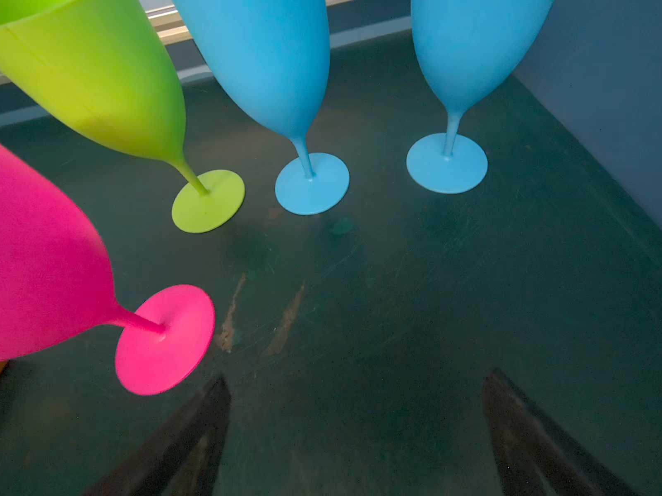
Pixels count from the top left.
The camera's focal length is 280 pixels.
Camera-to-point <622, 206> range? Roughly is fine. Tell me briefly.
Answer:
Close to 205 millimeters.
Along the viewing direction, how far away is point <122, 359>? Roughly is fine. Answer in a sentence.
Answer:
It's roughly 225 millimeters from the lens.
Depth-wise, point <104, 136> or point <19, 349>: which comes first? Answer in a sentence.
Answer:
The nearer one is point <19, 349>.
Tell me the distance from the viewpoint to point <345, 433>. Roughly is fine. Tell me briefly.
Answer:
175 millimeters.
